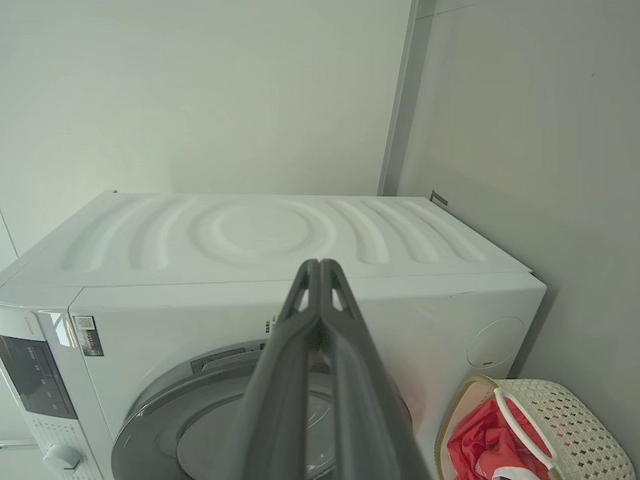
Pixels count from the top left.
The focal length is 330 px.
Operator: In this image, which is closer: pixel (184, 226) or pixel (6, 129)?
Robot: Should be pixel (184, 226).
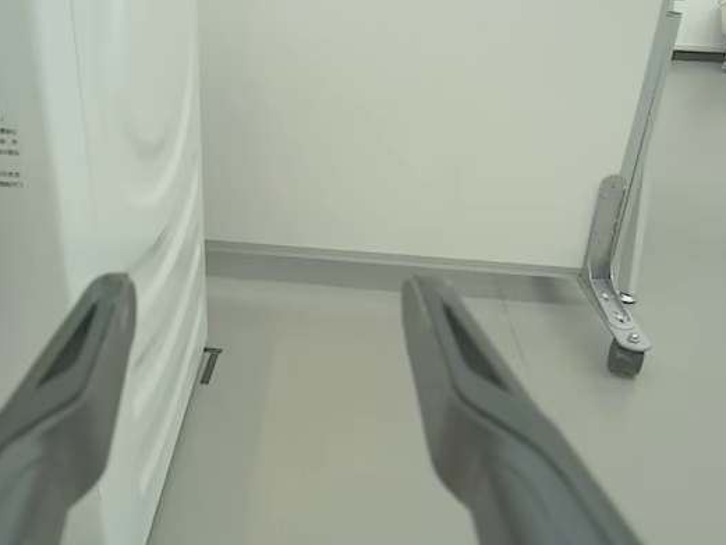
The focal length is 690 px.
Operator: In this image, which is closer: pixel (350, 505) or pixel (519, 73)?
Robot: Should be pixel (350, 505).
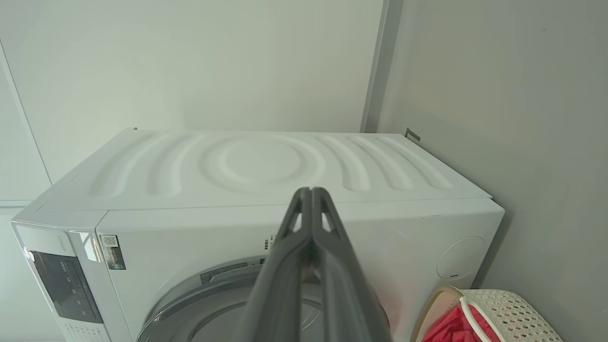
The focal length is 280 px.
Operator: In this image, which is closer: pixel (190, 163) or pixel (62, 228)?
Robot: Should be pixel (62, 228).
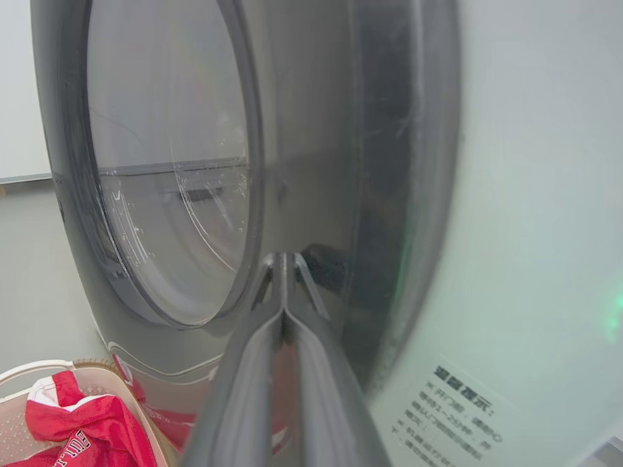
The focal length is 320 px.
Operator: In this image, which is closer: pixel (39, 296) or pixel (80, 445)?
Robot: Should be pixel (80, 445).
